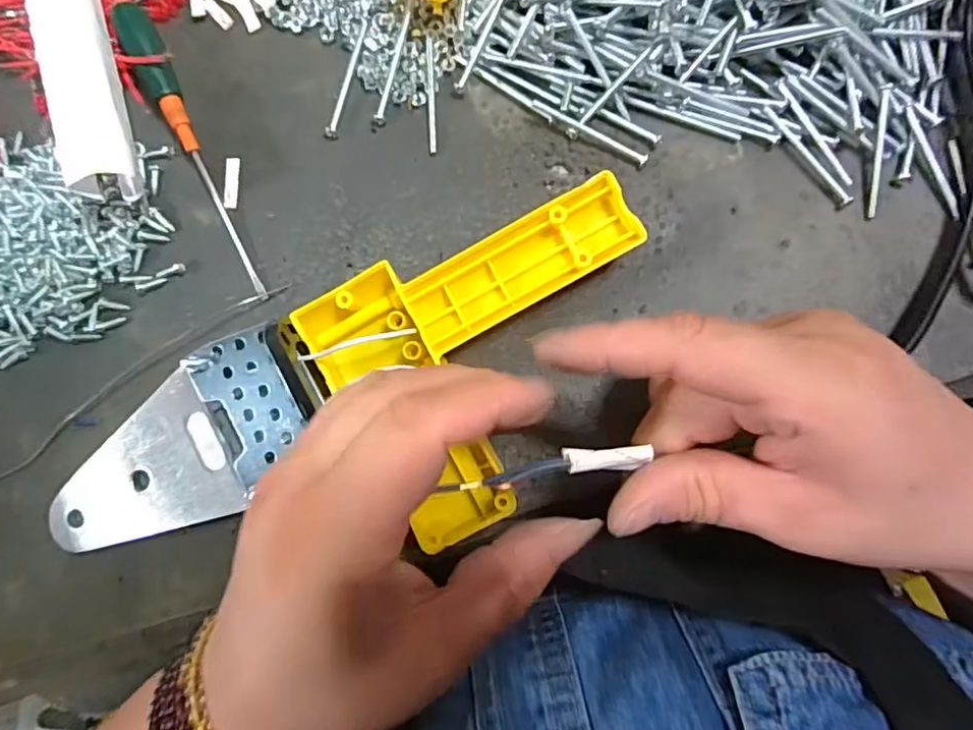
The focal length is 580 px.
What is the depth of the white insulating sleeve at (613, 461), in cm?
17.8
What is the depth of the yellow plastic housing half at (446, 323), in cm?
24.7
